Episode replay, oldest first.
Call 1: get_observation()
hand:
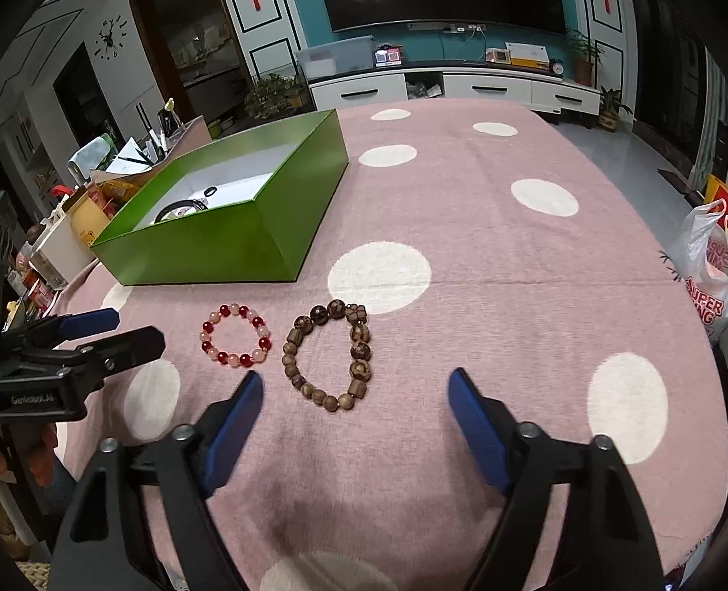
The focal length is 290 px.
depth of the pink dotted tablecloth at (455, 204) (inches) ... 9
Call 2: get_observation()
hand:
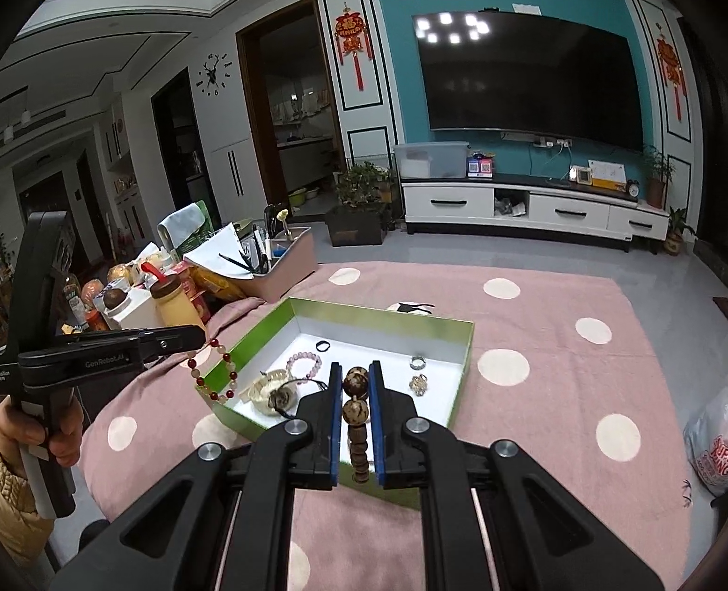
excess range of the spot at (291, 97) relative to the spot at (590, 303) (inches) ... 118
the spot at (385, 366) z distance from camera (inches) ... 15
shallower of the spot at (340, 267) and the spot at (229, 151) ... spot at (340, 267)
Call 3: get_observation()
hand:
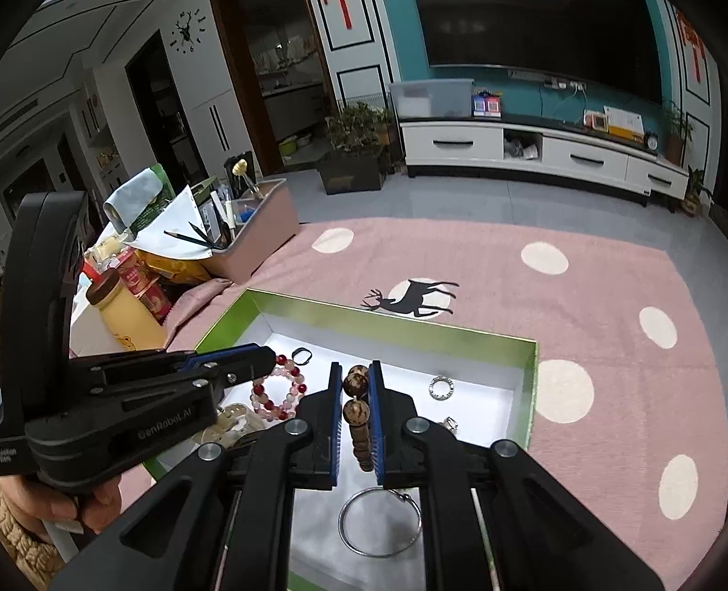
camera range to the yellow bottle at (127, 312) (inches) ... 11
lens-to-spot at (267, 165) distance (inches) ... 94
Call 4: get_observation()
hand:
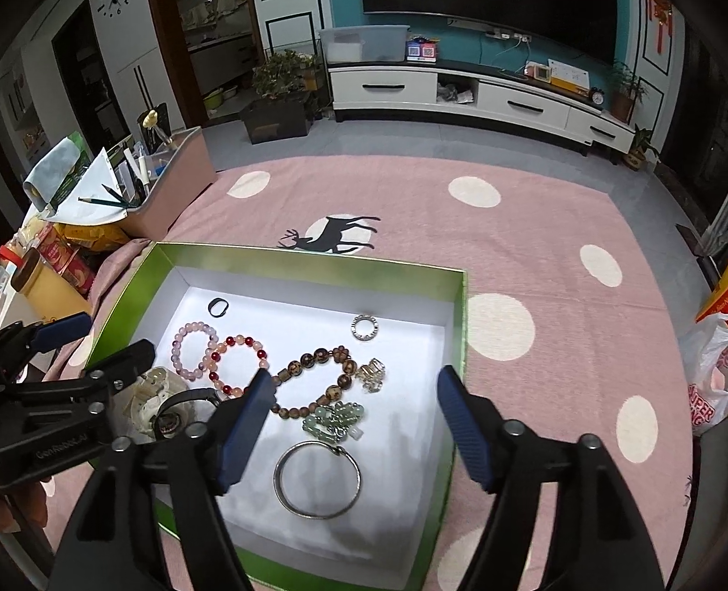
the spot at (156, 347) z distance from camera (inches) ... 9
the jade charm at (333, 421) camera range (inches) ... 7
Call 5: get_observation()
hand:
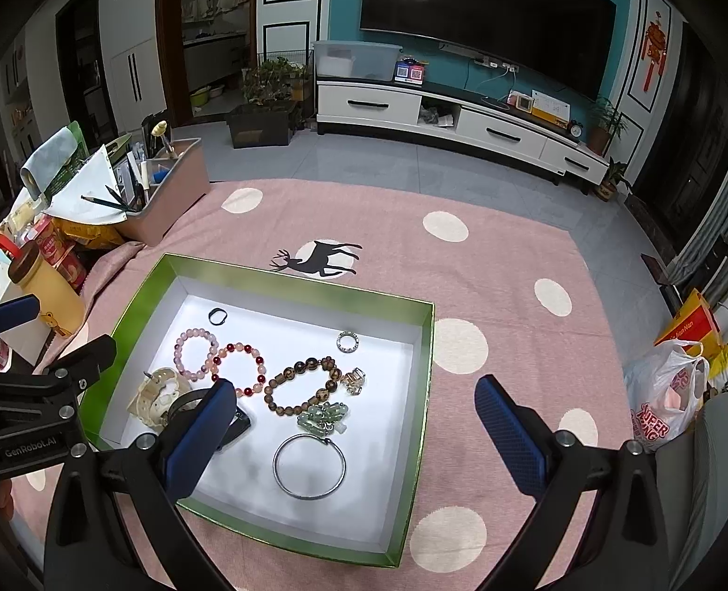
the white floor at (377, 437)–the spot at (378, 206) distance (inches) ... 13
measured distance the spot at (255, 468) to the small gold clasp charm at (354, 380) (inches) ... 5
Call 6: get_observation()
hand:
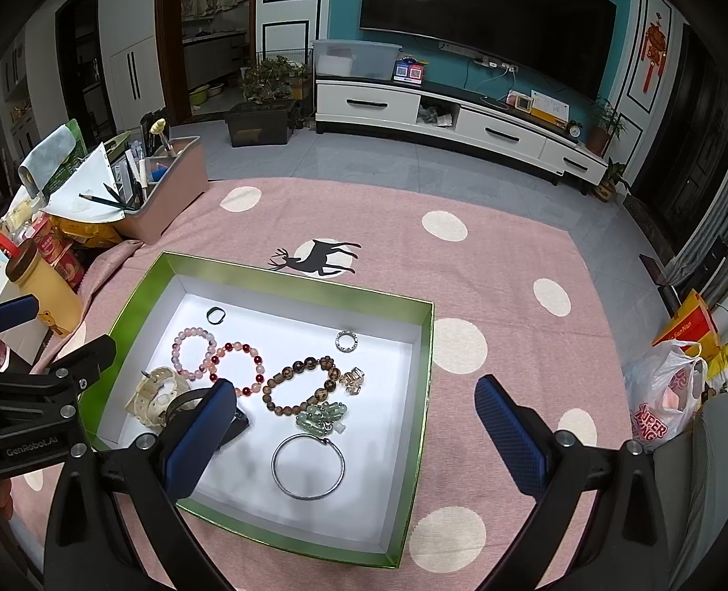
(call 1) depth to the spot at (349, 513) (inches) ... 4
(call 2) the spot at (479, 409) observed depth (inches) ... 12
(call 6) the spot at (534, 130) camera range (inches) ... 52
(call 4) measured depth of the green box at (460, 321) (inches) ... 7
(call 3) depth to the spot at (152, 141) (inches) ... 99
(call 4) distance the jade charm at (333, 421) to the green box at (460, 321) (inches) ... 4
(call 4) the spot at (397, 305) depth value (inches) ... 9
